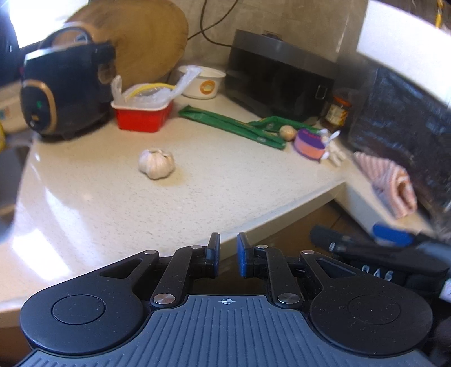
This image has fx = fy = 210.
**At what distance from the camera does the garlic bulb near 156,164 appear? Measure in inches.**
10.9 in

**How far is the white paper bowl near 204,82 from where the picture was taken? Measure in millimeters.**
534 mm

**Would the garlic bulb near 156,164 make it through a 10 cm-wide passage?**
yep

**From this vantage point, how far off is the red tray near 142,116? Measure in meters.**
0.359 m

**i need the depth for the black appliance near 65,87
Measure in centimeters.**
24.1 cm

